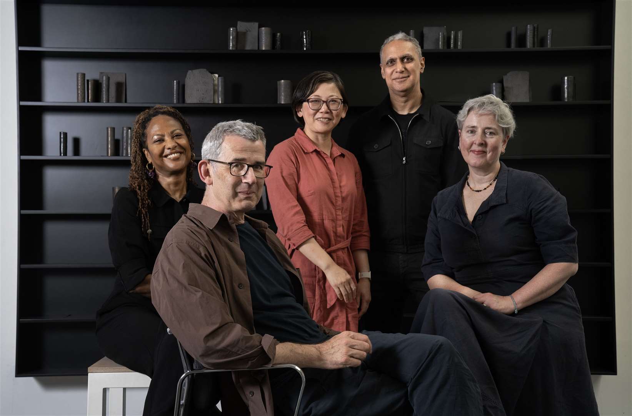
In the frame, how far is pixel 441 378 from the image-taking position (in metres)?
1.53

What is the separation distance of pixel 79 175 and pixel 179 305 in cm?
288

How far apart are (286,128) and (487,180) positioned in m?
2.06

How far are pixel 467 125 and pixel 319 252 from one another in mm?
832

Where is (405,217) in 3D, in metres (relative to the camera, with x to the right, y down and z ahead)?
(0.45, 0.05, 2.73)

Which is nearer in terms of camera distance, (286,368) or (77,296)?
(286,368)

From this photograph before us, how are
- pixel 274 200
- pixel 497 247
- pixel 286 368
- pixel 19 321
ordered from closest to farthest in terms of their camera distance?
pixel 286 368 < pixel 497 247 < pixel 274 200 < pixel 19 321

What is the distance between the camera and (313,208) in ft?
8.29

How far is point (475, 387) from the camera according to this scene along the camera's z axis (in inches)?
61.4

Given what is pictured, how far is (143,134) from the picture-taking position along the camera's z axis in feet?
8.87

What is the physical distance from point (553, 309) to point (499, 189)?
504mm

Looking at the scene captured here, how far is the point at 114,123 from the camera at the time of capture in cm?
396

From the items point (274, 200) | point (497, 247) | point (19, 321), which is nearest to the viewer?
point (497, 247)

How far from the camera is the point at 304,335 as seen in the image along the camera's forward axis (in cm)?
175

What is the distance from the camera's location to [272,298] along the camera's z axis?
5.75 ft

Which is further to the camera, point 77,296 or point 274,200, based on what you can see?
point 77,296

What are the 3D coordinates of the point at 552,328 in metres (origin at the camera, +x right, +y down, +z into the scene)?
(0.87, 0.44, 1.99)

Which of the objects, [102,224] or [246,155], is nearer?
[246,155]

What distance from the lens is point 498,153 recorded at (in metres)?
2.22

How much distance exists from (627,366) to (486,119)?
2732 millimetres

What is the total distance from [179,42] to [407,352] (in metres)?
3.17

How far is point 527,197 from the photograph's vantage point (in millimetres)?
2125

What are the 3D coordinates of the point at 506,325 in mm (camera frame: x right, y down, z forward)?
(687, 424, 1951)
